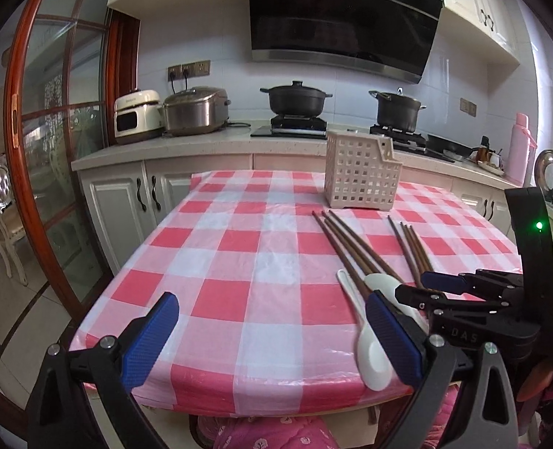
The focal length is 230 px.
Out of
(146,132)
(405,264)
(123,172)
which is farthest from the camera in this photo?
(146,132)

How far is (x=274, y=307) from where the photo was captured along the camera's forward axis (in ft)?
0.720

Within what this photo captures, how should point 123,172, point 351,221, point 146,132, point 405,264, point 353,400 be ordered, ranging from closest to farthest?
point 353,400 → point 405,264 → point 351,221 → point 123,172 → point 146,132

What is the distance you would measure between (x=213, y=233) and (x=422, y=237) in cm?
36.1

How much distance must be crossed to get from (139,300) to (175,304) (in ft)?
0.509

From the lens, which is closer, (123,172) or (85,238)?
(123,172)

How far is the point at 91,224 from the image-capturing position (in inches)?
37.66

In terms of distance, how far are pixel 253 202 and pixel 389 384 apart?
0.385 meters

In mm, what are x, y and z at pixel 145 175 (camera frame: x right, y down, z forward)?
(-457, -173, 682)

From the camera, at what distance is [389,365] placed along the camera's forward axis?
14.5 cm

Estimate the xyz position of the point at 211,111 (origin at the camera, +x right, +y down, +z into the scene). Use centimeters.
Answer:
(-25.9, -45.5, 80.6)

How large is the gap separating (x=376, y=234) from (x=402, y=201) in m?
0.225

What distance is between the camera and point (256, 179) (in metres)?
0.598

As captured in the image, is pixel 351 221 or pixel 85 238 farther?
pixel 85 238

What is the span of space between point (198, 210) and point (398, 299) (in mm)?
367

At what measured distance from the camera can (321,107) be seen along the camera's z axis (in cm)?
81.6

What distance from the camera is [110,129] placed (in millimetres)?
966

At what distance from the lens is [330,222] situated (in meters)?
0.377

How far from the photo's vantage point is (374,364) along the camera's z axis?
14.8cm

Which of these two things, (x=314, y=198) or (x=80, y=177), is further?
(x=80, y=177)

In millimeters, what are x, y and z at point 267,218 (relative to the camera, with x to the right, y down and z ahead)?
(-15, -11, 391)

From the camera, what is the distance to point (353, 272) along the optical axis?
0.264m

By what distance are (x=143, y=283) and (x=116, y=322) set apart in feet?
0.218
